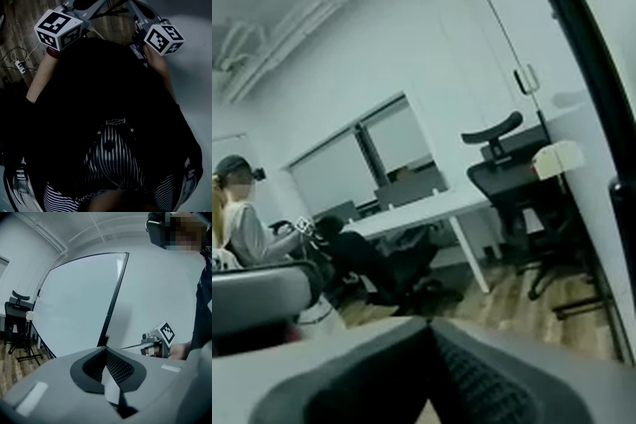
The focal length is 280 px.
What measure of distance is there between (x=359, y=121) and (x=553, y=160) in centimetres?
235.4

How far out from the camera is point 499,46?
2.064 meters

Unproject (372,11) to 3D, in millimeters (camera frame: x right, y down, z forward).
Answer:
(-509, -1931, 2348)

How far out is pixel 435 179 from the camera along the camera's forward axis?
109.78 inches

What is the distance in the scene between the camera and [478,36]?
2.094m

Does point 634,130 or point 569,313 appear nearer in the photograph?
point 634,130

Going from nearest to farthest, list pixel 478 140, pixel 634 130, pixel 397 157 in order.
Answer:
pixel 634 130
pixel 478 140
pixel 397 157

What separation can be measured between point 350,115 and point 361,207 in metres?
1.147

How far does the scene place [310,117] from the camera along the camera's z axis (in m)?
3.162

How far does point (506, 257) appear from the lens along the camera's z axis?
257.5cm

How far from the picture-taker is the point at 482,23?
2036mm

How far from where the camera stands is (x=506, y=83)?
2.167 metres

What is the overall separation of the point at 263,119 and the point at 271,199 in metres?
1.101

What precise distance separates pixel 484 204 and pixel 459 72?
48.70 inches

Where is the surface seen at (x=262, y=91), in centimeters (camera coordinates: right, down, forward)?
(-219.9, -157.8, 331.9)

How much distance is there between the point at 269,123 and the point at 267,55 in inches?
42.85

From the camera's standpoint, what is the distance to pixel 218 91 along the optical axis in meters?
3.113

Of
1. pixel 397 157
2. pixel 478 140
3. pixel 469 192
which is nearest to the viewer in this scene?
pixel 478 140

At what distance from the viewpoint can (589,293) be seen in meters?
1.616

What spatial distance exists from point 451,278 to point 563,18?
2.716 metres

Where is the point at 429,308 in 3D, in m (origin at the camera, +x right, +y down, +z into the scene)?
(0.046, 0.819, 2.387)

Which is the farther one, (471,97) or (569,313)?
(471,97)

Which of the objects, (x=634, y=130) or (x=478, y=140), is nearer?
(x=634, y=130)
